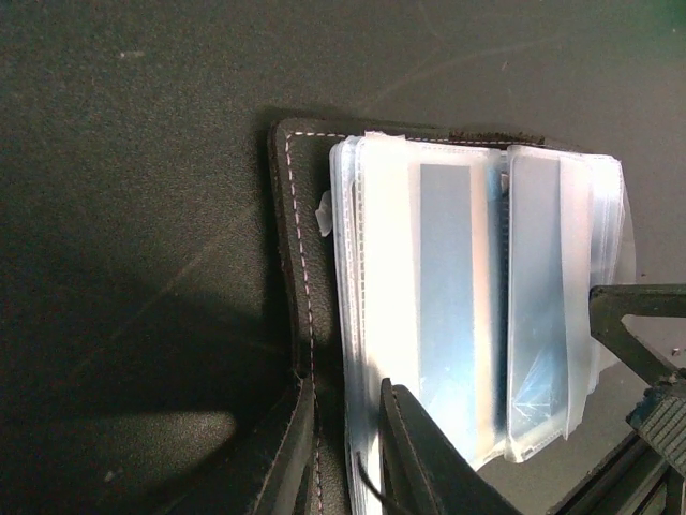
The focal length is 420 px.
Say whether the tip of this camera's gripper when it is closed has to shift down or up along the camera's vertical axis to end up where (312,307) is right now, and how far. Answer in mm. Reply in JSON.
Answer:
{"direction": "up", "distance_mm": 23}

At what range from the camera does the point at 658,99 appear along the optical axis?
23.1 cm

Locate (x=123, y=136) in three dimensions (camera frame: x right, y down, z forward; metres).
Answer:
(-0.037, -0.021, 0.071)

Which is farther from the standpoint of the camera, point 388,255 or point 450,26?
point 450,26

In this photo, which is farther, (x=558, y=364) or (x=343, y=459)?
(x=558, y=364)

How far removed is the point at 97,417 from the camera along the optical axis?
71mm

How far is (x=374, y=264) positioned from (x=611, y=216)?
0.120 meters

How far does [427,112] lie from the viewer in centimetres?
11.7

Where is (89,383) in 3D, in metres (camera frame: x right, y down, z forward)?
(-0.043, 0.021, 0.070)

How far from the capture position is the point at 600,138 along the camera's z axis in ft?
0.618

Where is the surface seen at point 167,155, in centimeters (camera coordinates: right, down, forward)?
(-3.2, -1.9, 7.5)

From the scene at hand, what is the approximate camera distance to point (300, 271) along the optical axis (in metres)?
0.090

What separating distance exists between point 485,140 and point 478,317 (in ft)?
0.182

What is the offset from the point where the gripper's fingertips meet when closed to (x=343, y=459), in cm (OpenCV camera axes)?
(-0.1, 1.5, 0.5)

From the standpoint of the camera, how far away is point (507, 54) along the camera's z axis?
0.455 ft

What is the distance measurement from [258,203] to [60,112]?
0.120 feet

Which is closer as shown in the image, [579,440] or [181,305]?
[181,305]

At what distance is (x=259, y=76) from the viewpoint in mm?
85

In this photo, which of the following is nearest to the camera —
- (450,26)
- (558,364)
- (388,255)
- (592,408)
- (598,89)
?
(388,255)

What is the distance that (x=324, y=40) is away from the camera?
0.094 m

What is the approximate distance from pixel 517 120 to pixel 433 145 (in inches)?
2.48

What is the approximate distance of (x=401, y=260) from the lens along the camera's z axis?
0.095 metres

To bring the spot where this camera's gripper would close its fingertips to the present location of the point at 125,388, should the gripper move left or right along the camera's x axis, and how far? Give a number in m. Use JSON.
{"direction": "left", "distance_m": 0.039}

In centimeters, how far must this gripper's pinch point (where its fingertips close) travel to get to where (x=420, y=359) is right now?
2.2

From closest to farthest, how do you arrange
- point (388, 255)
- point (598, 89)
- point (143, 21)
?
1. point (143, 21)
2. point (388, 255)
3. point (598, 89)

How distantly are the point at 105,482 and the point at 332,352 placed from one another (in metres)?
0.049
